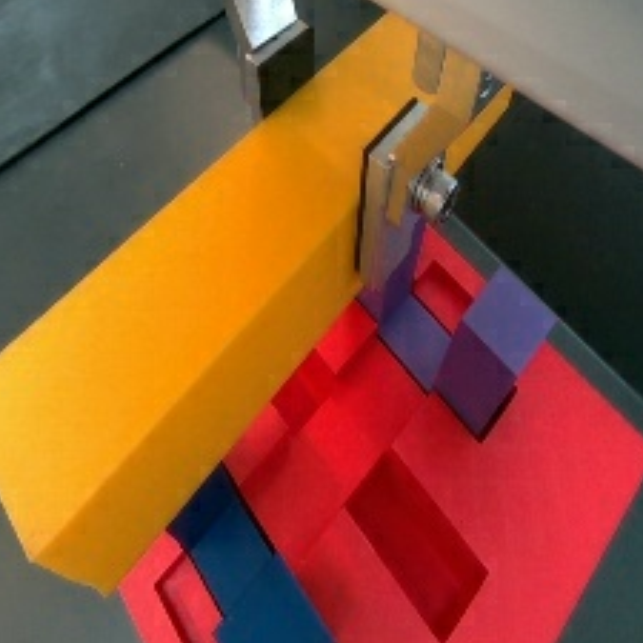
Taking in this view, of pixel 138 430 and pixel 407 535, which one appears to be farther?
pixel 407 535

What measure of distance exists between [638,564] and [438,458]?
0.139 meters

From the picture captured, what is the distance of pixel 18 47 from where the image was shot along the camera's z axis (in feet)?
1.177

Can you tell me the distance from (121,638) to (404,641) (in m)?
0.156

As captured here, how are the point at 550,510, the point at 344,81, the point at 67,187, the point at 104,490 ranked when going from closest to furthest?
1. the point at 104,490
2. the point at 344,81
3. the point at 550,510
4. the point at 67,187

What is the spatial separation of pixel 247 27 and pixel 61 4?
1.159ft

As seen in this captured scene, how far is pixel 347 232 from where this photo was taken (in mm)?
121

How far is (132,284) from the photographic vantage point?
0.103m

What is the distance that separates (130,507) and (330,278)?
0.066 meters

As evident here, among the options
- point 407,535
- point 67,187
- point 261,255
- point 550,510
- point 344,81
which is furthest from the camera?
point 67,187

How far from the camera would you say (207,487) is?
0.194 metres

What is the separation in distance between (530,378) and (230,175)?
0.639 feet

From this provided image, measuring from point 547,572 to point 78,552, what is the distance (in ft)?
0.664

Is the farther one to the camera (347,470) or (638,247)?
(638,247)

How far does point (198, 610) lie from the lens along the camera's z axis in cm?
21.1

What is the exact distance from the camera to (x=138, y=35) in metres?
0.405

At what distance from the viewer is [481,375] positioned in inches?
8.05

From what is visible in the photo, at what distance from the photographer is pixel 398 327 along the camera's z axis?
26.5 centimetres

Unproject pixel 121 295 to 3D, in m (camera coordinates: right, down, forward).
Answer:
(-0.046, -0.004, 0.101)

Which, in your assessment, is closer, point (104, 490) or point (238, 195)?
point (104, 490)

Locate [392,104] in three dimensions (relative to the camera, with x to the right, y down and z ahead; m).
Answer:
(0.022, -0.050, 0.135)

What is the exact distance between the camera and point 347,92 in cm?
13.7

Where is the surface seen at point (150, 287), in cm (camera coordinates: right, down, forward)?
(-4.0, -0.6, 10.3)
